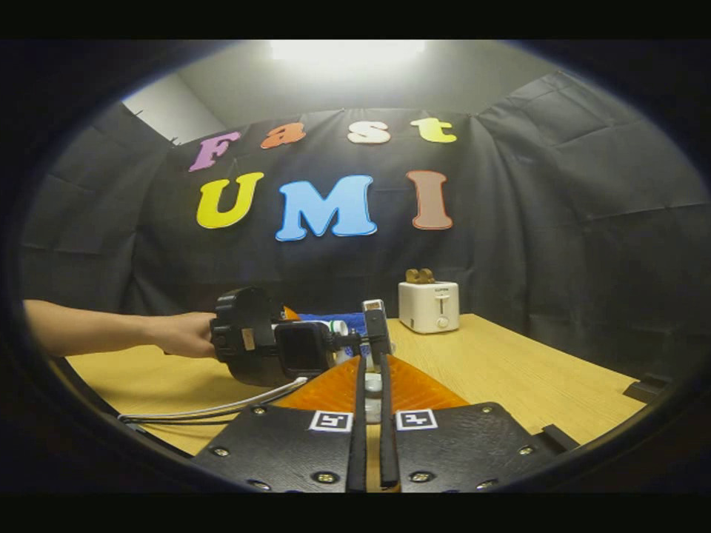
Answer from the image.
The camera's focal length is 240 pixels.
1. Which of the spot at (x=261, y=115) and the spot at (x=392, y=114) is at the front, depth-wise?
the spot at (x=392, y=114)
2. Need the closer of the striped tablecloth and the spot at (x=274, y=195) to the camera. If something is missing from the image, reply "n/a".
n/a
3. Locate the toaster with one point. If something is missing from the image, reply "n/a".
(x=429, y=306)
